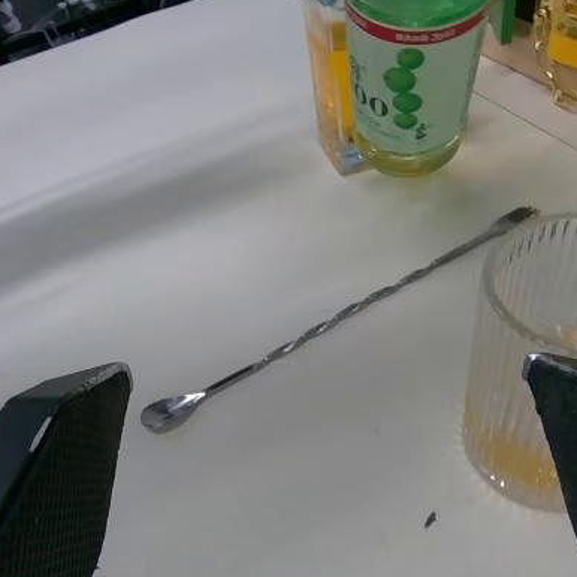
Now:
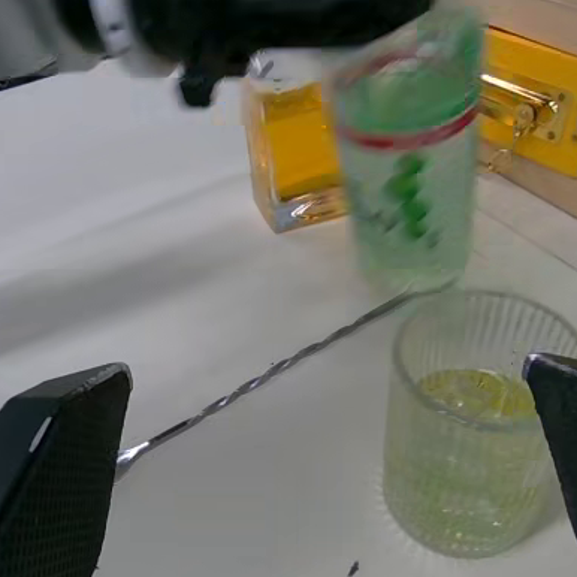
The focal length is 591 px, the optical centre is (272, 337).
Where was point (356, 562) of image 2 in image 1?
[433, 513]
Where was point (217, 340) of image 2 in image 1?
[283, 284]
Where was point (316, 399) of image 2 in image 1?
[389, 345]
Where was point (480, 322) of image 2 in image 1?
out of view
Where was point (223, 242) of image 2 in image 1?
[288, 187]
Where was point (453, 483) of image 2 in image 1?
hidden
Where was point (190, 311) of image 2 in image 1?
[255, 256]
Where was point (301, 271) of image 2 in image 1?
[370, 214]
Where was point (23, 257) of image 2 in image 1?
[85, 206]
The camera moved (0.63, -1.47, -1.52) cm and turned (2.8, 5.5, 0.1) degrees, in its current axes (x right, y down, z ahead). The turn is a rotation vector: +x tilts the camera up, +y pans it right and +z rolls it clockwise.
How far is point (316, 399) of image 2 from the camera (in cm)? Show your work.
Same point in image 1: (389, 345)
Lens distortion: small
Corrected for the turn = (389, 345) rotated by (-2.8, -5.5, -0.1) degrees = (331, 373)
Parallax in y = 373 - 399 = -26 px
Pixels from centre = 373 - 337 = 36 px
Depth = (focal length * move down - pixels from centre * move ahead) / parallax = (591 * (-1.47) - 36 * (-1.52)) / (-26) = (-868.77 - (-54.72)) / (-26) = -814.05 / (-26) = 31.3 cm
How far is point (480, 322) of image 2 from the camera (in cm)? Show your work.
Same point in image 1: out of view, so can't triangulate
Depth by eye ≈ 23.3 cm
